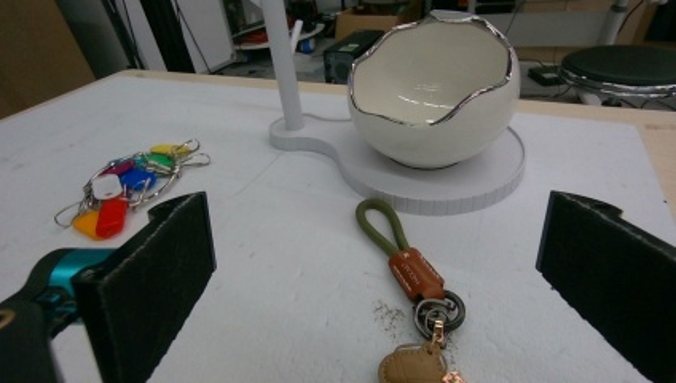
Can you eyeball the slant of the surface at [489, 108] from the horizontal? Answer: 89 degrees.
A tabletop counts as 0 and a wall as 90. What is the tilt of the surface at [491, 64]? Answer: 86 degrees.
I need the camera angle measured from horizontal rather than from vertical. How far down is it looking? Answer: 38 degrees.
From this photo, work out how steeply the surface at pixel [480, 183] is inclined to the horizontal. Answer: 2 degrees.
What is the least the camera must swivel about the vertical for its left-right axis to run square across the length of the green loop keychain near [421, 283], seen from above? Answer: 19 degrees.
